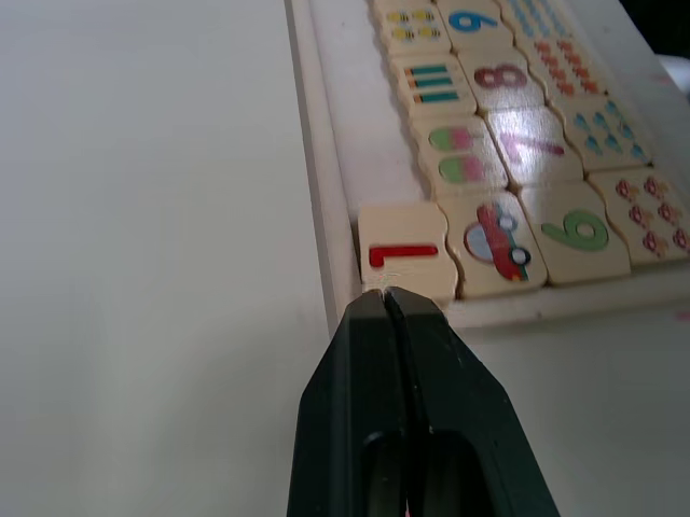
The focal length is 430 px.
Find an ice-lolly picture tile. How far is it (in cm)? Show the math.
Location: (403, 253)
Edge pixels: (360, 258), (447, 252)
Apparent size = √((447 - 360)² + (258 - 252)²) = 87 px
Actual size ≈ 2.7 cm
Distance = focal length × actual size / apparent size = 430 × 2.7 / 87 = 13.3 cm
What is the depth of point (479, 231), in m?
0.14
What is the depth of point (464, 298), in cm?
12.8
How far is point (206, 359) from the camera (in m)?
0.12
